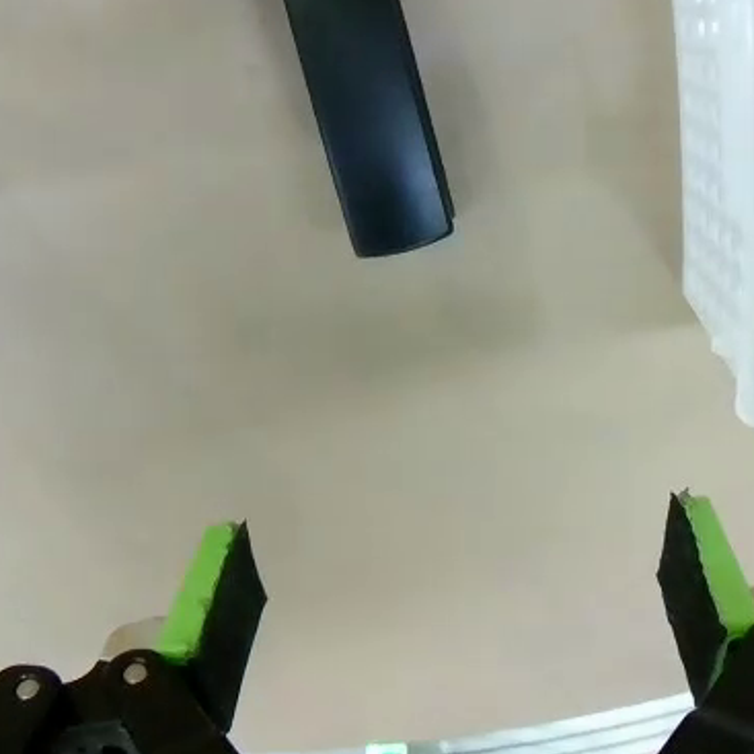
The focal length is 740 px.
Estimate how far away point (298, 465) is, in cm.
28.7
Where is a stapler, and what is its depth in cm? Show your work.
Position in the image: (354, 58)
Edges: (303, 69), (410, 40)
Size in the image = √((410 - 303)² + (69 - 40)²) = 111 px
Real size ≈ 2.9 cm
Distance = focal length · real size / size in the image = 740 · 2.9 / 111 = 19.3 cm
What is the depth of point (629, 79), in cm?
23.3
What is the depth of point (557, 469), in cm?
29.4
